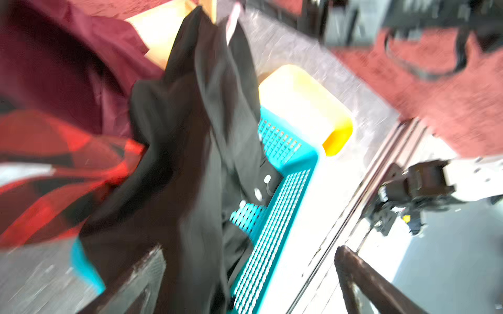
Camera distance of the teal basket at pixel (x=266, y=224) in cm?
Around 36 centimetres.

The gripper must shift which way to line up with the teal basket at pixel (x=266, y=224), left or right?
Right, that's it.

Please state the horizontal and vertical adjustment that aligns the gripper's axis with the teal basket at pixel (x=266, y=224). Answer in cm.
Shift 3 centimetres to the right and 19 centimetres down.

